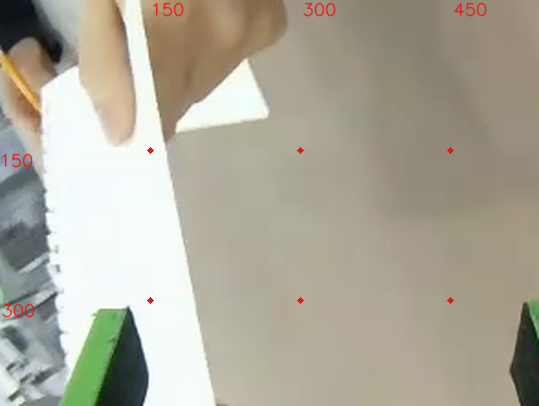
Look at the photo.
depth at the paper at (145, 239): 222 millimeters
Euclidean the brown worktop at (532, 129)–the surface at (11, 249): 2314 millimeters
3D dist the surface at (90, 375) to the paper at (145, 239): 107 millimeters
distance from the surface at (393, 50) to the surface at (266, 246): 237 millimeters
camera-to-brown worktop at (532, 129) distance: 309 millimeters
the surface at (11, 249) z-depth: 2343 millimeters
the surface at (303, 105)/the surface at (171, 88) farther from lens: the surface at (303, 105)
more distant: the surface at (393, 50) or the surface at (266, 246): the surface at (266, 246)
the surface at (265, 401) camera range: 729 millimeters
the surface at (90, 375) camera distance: 117 millimeters
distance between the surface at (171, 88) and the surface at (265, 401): 557 millimeters
